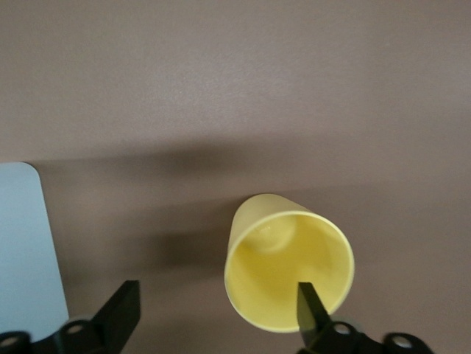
<question>aligned with the cup at x=288, y=262 within 1 in?</question>
<answer>no</answer>
<question>Determine the axial distance between the fingertips and the cup at x=288, y=262. Tell me briefly.</question>
<answer>Something like 2.7 in.</answer>
